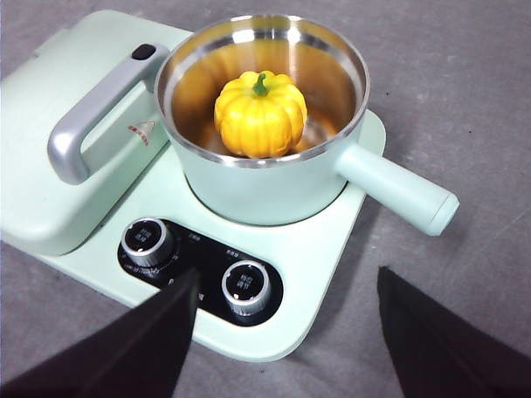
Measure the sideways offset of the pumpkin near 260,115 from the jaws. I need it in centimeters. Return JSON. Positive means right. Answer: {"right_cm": -2.1}
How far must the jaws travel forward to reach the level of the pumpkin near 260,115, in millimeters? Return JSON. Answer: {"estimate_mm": 215}
